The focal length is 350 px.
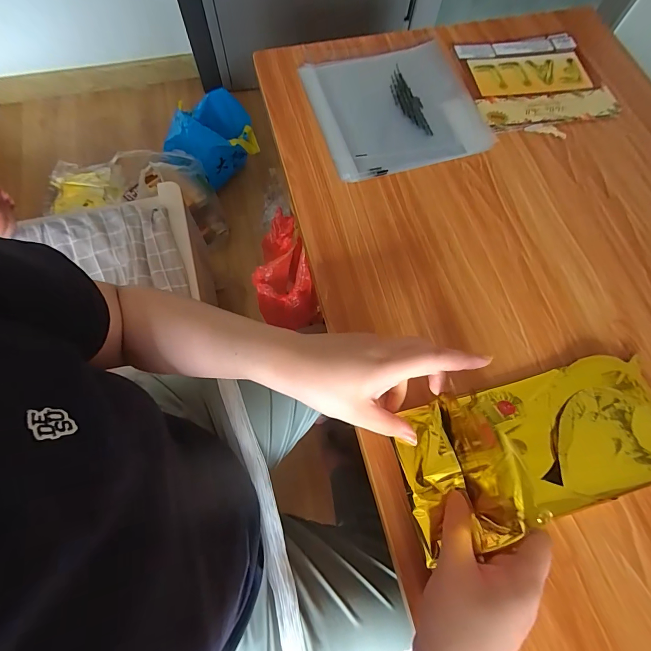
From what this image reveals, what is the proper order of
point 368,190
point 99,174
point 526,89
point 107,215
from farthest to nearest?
point 99,174 > point 107,215 > point 526,89 > point 368,190

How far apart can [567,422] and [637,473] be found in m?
0.066

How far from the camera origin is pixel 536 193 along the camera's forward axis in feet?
1.395

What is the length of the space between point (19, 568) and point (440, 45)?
680mm

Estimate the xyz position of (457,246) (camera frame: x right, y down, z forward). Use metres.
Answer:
(0.151, -0.090, 0.394)

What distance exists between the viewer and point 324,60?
0.492 m

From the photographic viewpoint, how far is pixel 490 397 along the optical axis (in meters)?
0.328

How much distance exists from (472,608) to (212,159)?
1356mm

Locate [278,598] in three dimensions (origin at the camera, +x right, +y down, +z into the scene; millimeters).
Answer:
(-61, 353, 447)

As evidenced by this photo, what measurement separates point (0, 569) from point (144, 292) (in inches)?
10.01

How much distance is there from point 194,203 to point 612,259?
1140 millimetres

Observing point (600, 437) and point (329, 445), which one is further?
point (329, 445)

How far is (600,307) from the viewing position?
37.3 cm

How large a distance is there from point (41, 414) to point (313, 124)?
0.432 metres

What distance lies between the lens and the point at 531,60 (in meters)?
0.491

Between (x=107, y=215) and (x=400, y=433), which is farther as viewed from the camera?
(x=107, y=215)

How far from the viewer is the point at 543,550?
24.4 centimetres

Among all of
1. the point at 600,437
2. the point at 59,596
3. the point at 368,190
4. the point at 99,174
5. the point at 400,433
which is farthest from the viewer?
the point at 99,174

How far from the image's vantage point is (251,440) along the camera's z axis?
51.7 centimetres

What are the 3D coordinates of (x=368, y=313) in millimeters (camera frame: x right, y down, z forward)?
(45, -13, 356)

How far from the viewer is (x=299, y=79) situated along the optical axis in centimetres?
47.3

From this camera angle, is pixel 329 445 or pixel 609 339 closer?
pixel 609 339

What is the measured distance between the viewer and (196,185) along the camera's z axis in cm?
113.0
